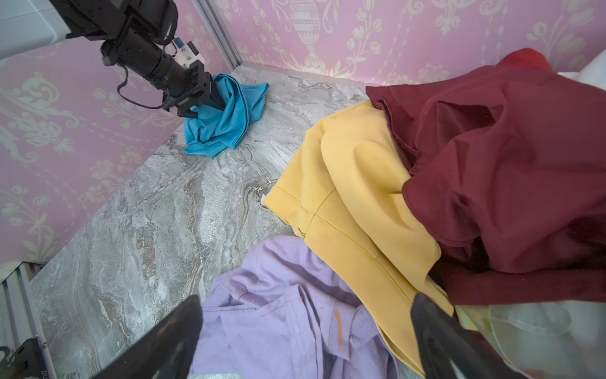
**gripper to the yellow cloth at pixel 339,212: go left or go right?**
right

**What move in the gripper's own frame would carry the fingertips to the maroon cloth at pixel 499,133 in cm?**
right: 13.6 centimetres, up: 5.2 centimetres, forward: 8.1 centimetres

**Would the yellow cloth at pixel 339,212 remain out ahead of the end effector after it moves 9 centimetres forward? (yes/no)**
yes

